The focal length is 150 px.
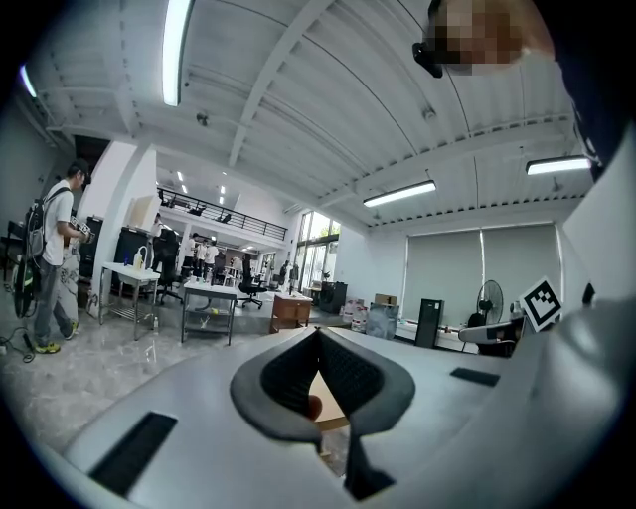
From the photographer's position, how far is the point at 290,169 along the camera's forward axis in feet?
7.933

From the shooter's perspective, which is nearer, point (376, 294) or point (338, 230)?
point (376, 294)

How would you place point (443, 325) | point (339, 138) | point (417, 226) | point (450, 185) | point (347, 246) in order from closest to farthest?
point (339, 138), point (450, 185), point (443, 325), point (417, 226), point (347, 246)

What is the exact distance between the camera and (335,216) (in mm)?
3549

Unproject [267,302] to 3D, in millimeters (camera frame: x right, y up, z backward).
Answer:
(-1305, -1291, -3797)

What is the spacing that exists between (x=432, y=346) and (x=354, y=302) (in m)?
2.005

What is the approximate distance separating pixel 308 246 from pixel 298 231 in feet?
2.477

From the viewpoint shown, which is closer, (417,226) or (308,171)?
(308,171)

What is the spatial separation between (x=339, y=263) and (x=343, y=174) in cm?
330.9

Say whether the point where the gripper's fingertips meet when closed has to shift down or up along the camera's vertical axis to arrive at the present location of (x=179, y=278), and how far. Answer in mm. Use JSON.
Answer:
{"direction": "down", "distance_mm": 363}

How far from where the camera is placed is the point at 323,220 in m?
5.930

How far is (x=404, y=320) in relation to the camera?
3.167 meters

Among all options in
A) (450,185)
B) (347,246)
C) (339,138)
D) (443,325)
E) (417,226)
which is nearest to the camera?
(339,138)

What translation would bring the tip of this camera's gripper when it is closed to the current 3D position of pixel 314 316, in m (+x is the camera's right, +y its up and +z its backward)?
(-0.060, -1.391, -3.215)

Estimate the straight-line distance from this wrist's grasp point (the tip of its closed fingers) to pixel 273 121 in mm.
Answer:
2265

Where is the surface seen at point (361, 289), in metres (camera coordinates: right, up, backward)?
(1.307, -1.042, -4.249)

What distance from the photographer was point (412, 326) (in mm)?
2852

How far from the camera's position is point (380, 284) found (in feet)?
12.590

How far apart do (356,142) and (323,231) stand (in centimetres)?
417.5

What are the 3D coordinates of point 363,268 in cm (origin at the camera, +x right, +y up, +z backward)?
(139.4, -43.5, -437.7)

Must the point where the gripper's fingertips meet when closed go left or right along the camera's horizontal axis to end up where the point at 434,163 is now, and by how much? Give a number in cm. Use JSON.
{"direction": "right", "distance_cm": 147.9}

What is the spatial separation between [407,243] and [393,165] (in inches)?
92.85

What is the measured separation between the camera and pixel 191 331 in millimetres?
1766

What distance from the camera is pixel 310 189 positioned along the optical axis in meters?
2.967

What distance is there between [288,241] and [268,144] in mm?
4176

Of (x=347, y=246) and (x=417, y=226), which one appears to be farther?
(x=347, y=246)

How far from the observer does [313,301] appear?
187.17 inches
